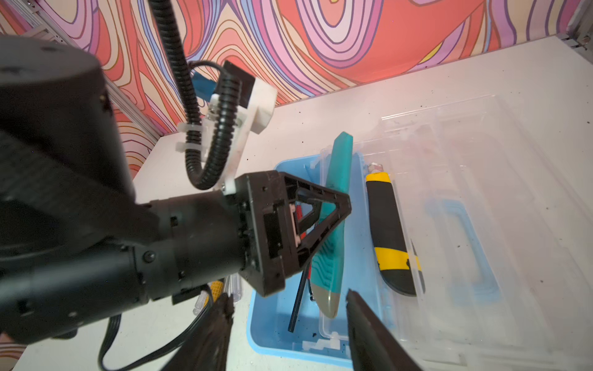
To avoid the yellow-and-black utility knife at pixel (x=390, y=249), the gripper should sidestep left.
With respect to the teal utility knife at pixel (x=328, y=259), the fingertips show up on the left side of the frame.
